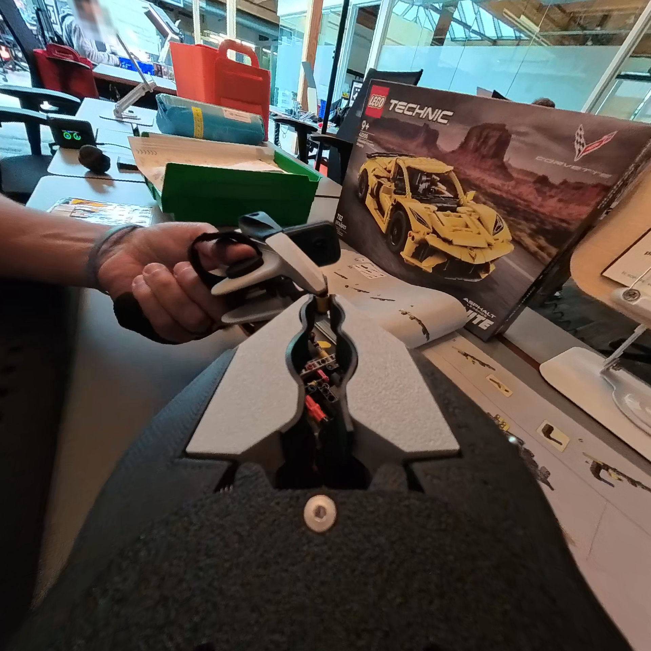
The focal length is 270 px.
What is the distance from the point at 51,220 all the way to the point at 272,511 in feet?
1.07

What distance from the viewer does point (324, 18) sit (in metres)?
4.66

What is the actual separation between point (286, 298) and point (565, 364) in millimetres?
430

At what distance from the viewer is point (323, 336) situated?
33.2 centimetres

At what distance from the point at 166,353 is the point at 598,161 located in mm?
466

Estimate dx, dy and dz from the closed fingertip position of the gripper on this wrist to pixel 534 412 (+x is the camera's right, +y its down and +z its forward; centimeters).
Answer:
(23.4, 11.2, 15.3)

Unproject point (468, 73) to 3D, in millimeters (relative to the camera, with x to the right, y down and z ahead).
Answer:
(1905, -3356, 3641)

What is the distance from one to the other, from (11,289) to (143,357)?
0.14 metres

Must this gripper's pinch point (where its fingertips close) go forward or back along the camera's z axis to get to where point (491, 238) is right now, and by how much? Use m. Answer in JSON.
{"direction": "forward", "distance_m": 0.207}

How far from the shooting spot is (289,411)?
73mm

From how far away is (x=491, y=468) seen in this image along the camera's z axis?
0.06 m

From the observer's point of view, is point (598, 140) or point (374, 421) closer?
point (374, 421)

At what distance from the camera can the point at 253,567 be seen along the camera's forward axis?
0.04m

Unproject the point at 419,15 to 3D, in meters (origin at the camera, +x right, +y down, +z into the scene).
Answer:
(1.426, -4.677, 4.124)

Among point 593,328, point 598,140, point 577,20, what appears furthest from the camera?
point 577,20

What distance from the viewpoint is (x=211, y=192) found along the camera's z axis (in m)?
0.45

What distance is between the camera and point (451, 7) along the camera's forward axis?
12.455 ft

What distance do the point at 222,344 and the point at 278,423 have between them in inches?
9.39

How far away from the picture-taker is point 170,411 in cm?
7.3

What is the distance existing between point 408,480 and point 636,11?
480.5 cm

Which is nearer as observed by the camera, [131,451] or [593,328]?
[131,451]

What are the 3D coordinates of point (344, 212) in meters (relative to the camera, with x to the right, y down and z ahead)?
(0.040, -0.230, 0.557)

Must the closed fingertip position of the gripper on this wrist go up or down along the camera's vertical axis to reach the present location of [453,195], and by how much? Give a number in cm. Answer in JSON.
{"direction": "up", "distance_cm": 16.8}

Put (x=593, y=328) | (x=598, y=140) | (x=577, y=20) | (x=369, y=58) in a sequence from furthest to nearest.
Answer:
1. (x=369, y=58)
2. (x=577, y=20)
3. (x=593, y=328)
4. (x=598, y=140)

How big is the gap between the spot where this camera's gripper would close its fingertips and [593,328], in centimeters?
274.8

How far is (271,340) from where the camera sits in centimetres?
10.0

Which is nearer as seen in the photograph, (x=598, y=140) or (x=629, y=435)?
(x=598, y=140)
